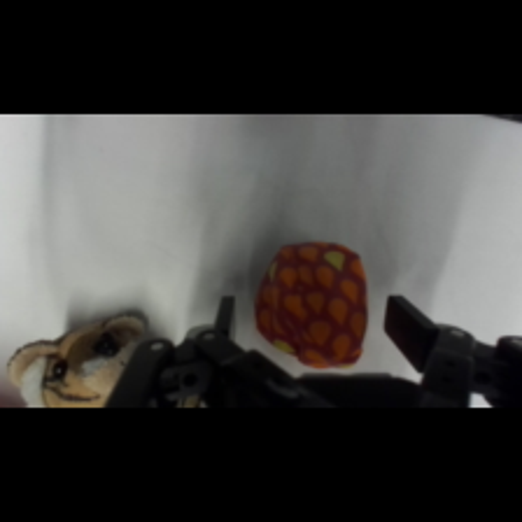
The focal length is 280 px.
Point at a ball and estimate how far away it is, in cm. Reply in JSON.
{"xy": [313, 301], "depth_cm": 13.9}
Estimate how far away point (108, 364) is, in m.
0.14
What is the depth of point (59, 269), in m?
0.18
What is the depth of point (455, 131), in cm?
17.3
